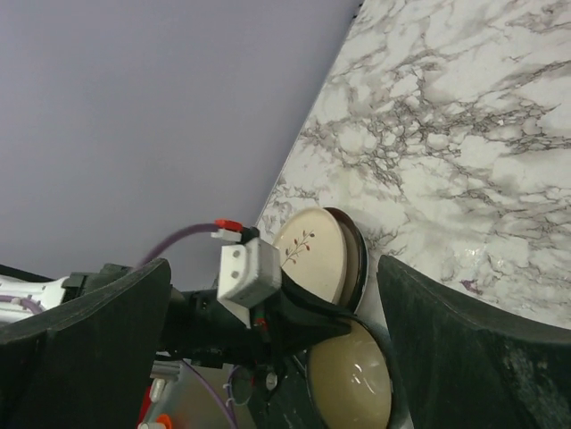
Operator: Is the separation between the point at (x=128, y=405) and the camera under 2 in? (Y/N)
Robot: N
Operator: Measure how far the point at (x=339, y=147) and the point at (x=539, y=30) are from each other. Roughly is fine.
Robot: ~13 in
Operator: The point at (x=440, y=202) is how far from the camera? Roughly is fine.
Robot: ~17 in
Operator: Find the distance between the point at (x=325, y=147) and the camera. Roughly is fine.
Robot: ~28 in
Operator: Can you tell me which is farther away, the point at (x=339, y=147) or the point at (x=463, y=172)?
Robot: the point at (x=339, y=147)
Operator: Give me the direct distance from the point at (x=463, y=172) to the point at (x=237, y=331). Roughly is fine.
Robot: ~13 in
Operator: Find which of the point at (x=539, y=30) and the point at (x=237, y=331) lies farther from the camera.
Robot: the point at (x=539, y=30)
